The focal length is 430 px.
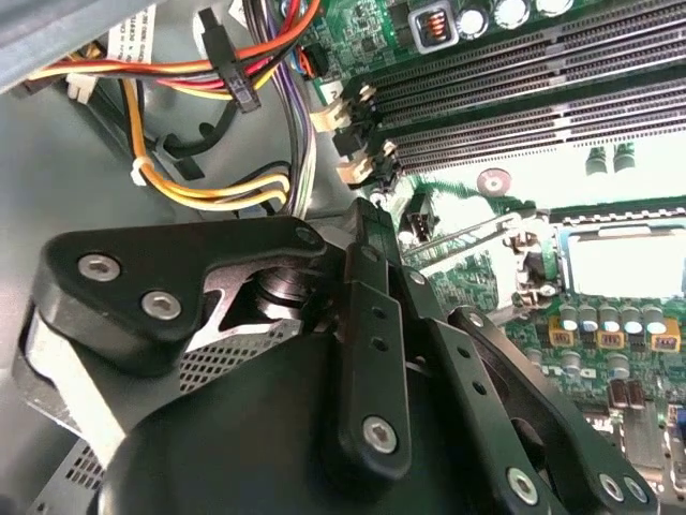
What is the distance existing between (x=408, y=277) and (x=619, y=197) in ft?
0.247

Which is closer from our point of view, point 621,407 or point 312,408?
point 312,408

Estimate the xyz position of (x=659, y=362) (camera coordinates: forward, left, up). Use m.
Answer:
(0.184, -0.140, -0.047)

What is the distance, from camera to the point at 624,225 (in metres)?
0.137

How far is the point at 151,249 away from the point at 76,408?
0.099ft

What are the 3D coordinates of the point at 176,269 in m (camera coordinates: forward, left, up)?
(0.081, 0.032, -0.003)

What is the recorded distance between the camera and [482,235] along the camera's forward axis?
6.35 inches

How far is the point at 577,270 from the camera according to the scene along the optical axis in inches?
6.04

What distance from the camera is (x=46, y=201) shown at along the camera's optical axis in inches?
6.49

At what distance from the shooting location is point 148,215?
0.205 meters

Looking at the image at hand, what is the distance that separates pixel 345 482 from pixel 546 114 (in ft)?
0.349

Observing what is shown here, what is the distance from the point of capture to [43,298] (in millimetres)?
70

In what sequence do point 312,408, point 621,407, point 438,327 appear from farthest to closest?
point 621,407
point 438,327
point 312,408

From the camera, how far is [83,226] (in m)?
0.177

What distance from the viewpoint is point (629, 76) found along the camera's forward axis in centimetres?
10.9

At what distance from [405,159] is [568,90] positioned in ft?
0.167

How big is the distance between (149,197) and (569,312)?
19.9cm

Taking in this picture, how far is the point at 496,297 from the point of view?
0.621 ft

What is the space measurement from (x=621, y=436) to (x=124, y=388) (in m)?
0.233

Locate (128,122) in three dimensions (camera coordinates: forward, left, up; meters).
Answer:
(0.135, 0.068, 0.042)

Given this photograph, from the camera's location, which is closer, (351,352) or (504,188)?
(351,352)

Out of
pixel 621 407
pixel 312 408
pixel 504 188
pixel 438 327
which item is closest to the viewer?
pixel 312 408

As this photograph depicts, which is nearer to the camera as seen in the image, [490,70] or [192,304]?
[192,304]
